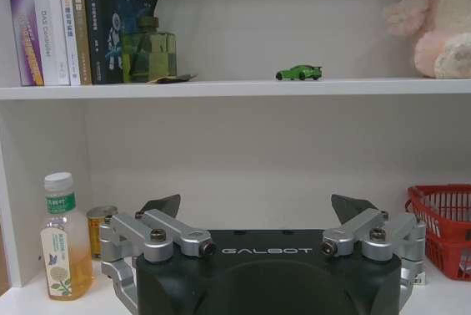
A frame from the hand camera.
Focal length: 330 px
lens-to-green toy car at (302, 73) distance: 526 mm
the red basket at (465, 242) range from camera: 531 mm
true distance the small bottle at (65, 231) to the green toy car at (302, 73): 455 mm
the small bottle at (65, 231) depth estimate: 519 mm
physical length of the small bottle at (65, 231): 209 mm
